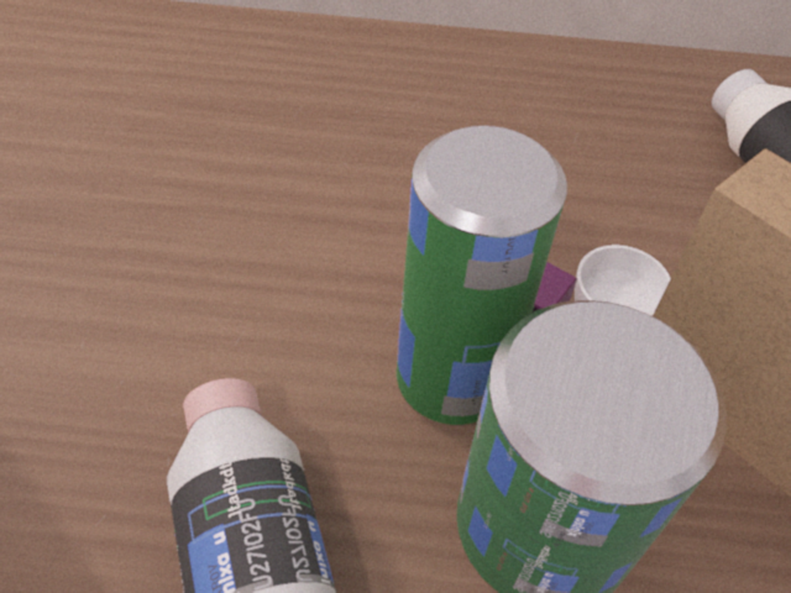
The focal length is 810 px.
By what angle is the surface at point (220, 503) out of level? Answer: 15°
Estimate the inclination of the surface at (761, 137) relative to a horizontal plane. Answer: 67°
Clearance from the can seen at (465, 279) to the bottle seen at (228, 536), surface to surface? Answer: 5.8 cm
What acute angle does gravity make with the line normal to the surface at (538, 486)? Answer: 90°
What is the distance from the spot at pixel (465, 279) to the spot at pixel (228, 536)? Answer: 12.0 cm
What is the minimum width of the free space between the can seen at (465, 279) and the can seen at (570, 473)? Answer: 1.5 cm
